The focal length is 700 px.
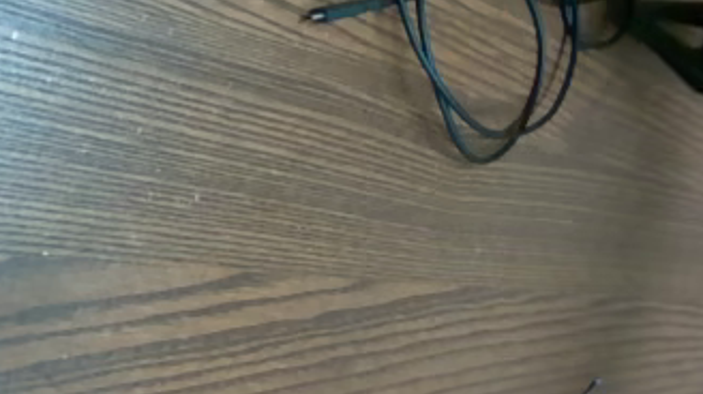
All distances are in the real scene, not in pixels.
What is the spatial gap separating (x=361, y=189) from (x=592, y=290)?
23.7 centimetres

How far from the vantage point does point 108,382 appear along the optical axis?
0.874 feet

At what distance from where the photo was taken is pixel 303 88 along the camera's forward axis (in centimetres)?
32.8

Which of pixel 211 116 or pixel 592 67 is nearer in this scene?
pixel 211 116

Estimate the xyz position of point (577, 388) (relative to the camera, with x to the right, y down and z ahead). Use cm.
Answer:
(15.2, 13.2, 51.2)

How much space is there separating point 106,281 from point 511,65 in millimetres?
281

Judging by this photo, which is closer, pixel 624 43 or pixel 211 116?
pixel 211 116

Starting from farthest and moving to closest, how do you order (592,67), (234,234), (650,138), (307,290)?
(650,138) → (592,67) → (307,290) → (234,234)

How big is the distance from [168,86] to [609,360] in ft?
1.318

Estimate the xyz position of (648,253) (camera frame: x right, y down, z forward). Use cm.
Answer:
(21.9, 4.3, 56.8)

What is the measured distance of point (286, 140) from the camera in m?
0.322

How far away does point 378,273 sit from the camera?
14.57 inches

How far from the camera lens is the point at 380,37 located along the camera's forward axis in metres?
0.361

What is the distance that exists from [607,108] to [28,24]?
0.404 m

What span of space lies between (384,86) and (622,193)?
25.2 centimetres

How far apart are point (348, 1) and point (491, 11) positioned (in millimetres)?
114

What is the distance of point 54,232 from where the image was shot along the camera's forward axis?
248 mm

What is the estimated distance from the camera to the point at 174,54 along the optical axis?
0.918ft

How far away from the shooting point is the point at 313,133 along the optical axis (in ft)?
1.097

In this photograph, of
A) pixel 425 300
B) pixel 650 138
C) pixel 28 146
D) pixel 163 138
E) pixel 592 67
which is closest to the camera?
pixel 28 146

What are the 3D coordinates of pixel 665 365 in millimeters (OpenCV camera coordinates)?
(244, 134, 600)

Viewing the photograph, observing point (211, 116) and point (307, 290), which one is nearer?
point (211, 116)

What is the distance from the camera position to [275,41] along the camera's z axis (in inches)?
12.41
